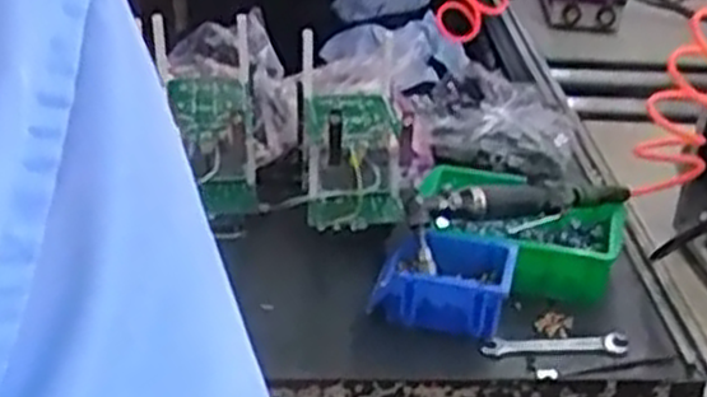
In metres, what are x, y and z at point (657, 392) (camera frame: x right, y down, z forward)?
(0.315, 0.200, 0.989)

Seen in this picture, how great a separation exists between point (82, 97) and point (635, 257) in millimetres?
1110

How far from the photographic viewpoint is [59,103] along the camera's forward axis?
201 millimetres

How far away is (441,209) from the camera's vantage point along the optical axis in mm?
1119

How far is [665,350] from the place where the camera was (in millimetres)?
1043

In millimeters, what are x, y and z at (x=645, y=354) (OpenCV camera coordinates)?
(312, 166, 1028)

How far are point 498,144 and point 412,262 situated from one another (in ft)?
1.03

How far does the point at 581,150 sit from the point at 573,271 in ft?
1.52

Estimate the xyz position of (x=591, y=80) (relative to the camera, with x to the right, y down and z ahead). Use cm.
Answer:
(43.7, -21.5, 180.3)

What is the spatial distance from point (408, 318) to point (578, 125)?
69.9 cm

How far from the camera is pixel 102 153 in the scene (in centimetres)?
20.8

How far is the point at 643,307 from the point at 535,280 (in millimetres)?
132

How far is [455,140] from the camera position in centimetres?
141.9

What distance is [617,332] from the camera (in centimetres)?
105.9

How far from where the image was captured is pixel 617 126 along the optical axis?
62.49 inches

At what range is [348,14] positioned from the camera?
2111mm

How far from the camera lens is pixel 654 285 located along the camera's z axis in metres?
1.17

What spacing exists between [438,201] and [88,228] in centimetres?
93.1
